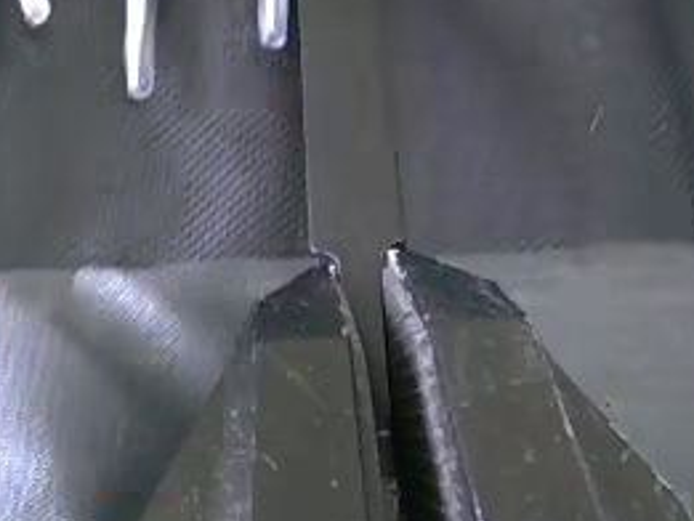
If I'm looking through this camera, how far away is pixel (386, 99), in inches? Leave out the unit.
5.0
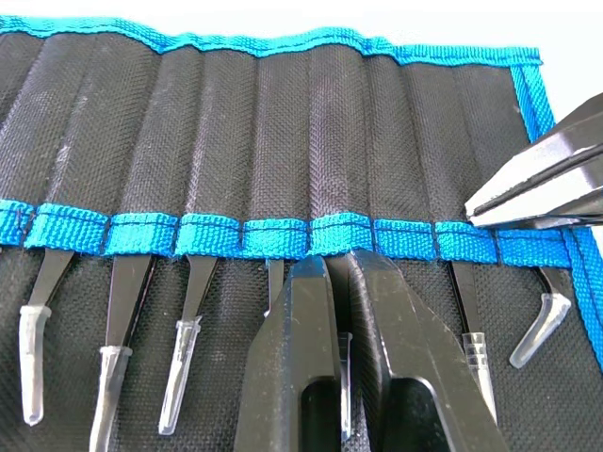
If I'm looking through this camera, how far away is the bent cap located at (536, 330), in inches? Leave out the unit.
3.9
